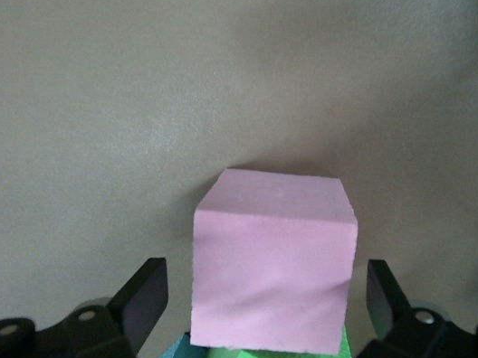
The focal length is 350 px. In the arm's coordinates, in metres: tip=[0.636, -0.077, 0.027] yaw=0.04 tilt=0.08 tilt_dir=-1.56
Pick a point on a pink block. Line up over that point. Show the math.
Pink block: pixel (272, 269)
Going straight down, the gripper lands at: (266, 282)
Gap right in the image ≈ 0.005 m
Gap up in the image ≈ 0.021 m
Image right, in the arm's axes = (cos(yaw), sin(yaw)) = (cos(0.04), sin(0.04)) = (0.999, 0.040)
Image up, in the arm's axes = (-sin(yaw), cos(yaw)) = (-0.040, 0.999)
Move = gap right × image right + gap up × image up = 0.005 × (0.999, 0.040) + 0.021 × (-0.040, 0.999) = (0.004, 0.021) m
New position = tip + move = (0.636, -0.077) + (0.004, 0.021) = (0.640, -0.056) m
Distance to move = √(0.004² + 0.021²) = 0.021 m
Lined up before moving (within 0.02 m)? 0.021 ≥ 0.02, so no
